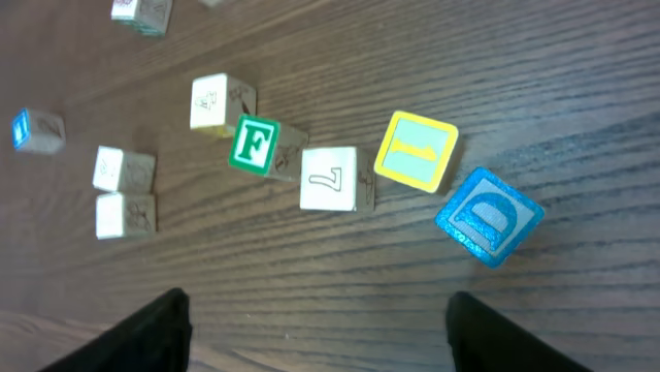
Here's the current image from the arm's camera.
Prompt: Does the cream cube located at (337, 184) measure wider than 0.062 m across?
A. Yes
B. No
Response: B

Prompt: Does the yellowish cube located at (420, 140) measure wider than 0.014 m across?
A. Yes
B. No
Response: A

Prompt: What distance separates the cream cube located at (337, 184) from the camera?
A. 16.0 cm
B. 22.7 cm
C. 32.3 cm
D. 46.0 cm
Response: A

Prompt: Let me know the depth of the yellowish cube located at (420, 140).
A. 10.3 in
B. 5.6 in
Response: B

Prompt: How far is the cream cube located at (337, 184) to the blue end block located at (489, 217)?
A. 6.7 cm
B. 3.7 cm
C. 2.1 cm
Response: A

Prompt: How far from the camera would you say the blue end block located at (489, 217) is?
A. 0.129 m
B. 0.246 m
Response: A

